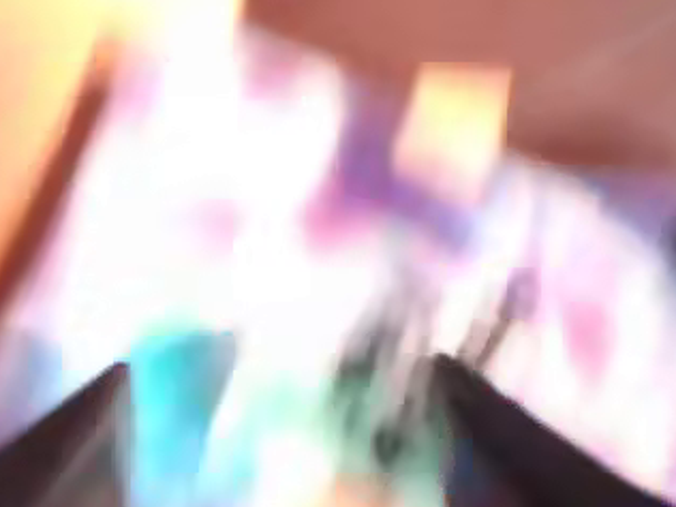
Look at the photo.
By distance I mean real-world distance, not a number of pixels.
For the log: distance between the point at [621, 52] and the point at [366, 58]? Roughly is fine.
6 cm

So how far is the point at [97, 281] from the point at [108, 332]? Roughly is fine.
1 cm

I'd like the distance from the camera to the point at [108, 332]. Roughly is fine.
20 cm

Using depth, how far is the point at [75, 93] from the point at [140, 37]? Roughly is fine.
2 cm

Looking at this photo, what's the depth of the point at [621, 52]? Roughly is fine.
23 cm

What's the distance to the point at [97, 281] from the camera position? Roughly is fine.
20 cm

